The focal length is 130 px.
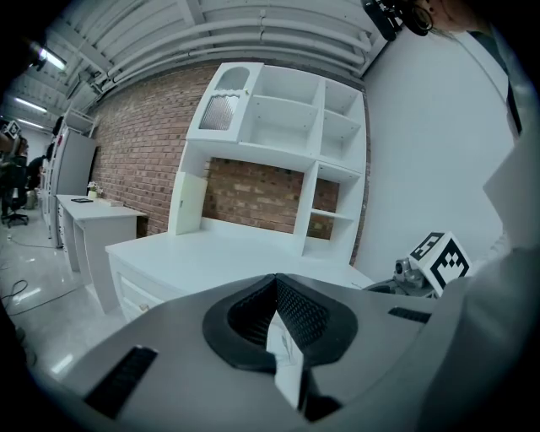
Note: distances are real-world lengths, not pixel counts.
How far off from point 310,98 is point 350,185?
733 millimetres

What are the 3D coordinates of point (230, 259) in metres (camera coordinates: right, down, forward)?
(-0.157, 0.173, 0.464)

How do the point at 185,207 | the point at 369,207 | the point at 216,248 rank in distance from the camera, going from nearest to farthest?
1. the point at 216,248
2. the point at 185,207
3. the point at 369,207

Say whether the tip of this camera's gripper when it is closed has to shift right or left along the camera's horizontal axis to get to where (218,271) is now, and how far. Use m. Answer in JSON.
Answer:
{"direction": "left", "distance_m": 0.172}

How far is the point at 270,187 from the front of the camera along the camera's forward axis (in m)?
0.882

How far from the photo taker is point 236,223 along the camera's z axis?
0.886 meters

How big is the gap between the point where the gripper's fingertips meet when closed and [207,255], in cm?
43.9

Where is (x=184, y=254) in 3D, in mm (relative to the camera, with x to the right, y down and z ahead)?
(-319, 146, 404)

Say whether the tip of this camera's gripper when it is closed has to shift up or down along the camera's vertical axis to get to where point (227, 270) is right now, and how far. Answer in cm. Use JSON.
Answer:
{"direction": "down", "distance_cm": 12.7}

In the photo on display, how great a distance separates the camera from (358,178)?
0.618 meters

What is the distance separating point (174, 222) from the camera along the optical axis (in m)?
0.544

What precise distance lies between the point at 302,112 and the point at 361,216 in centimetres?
88.3

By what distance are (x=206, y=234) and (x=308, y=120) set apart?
94.5 cm

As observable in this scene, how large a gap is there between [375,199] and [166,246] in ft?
4.311

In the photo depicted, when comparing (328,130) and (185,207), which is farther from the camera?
(328,130)

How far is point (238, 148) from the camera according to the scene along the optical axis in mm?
623

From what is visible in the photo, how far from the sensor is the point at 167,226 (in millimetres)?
872

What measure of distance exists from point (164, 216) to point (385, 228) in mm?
1673

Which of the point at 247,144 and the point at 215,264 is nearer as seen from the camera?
the point at 215,264

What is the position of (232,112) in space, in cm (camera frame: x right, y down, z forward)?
(-20.5, -53.6, 54.8)

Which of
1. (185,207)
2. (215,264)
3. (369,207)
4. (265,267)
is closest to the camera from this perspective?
(215,264)

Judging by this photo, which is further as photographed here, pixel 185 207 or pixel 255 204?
pixel 255 204

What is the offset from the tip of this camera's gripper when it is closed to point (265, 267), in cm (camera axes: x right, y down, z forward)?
(-3.1, 14.3, 34.6)

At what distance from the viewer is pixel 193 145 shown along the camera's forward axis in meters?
0.610

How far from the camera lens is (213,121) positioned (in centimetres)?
54.9

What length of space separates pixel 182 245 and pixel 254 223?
49.6 cm

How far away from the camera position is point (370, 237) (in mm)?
825
